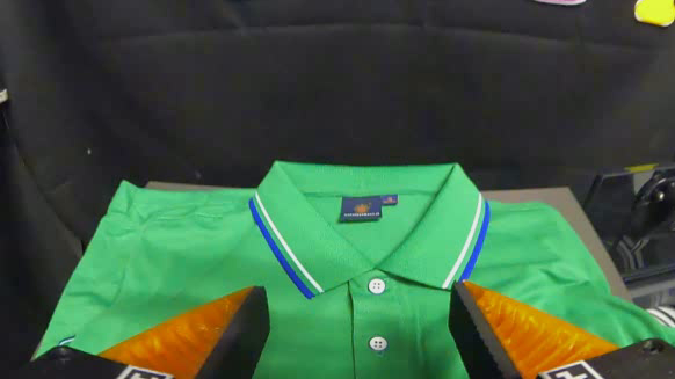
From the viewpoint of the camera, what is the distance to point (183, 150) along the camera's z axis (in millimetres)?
754

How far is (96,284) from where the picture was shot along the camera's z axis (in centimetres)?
21.4

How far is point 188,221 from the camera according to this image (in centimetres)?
26.8

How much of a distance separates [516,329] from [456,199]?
0.152 m

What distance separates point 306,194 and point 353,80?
0.434 m

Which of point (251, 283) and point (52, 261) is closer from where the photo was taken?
point (251, 283)

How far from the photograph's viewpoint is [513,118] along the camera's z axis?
69.2 cm

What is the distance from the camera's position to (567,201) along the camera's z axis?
0.920 feet

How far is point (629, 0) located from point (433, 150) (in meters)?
0.569

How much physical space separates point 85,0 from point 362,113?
1.973 feet

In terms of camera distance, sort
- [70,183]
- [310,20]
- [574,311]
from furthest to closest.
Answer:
[70,183]
[310,20]
[574,311]

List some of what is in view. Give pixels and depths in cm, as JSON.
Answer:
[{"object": "black cloth wall", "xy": [353, 73], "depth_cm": 64.3}, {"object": "green polo shirt", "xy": [376, 350], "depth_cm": 17.2}]

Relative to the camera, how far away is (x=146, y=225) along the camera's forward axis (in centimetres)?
26.2

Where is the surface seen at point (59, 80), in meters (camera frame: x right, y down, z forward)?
(-0.602, -0.234, 0.621)

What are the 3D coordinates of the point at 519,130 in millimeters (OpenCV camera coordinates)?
(372, -130, 709)

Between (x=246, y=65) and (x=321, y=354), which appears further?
(x=246, y=65)

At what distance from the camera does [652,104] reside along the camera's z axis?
2.142ft

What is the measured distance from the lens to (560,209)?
26.9cm
